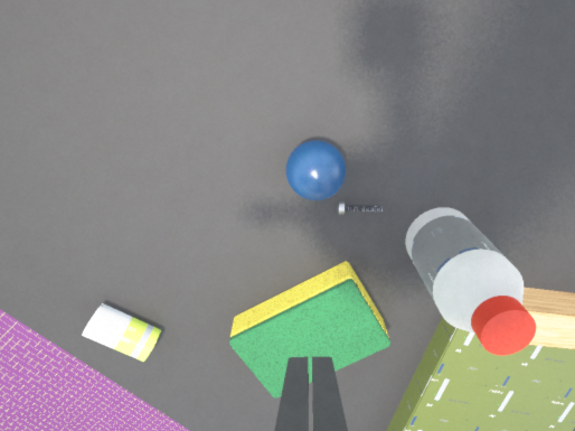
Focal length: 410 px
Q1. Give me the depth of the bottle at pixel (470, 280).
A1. 8.9 inches

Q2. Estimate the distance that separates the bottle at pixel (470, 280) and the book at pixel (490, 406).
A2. 7.7 inches

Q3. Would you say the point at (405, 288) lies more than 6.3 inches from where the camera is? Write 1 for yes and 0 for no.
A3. 1

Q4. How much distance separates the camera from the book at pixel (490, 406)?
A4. 13.8 inches

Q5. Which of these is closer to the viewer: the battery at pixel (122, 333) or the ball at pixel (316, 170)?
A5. the ball

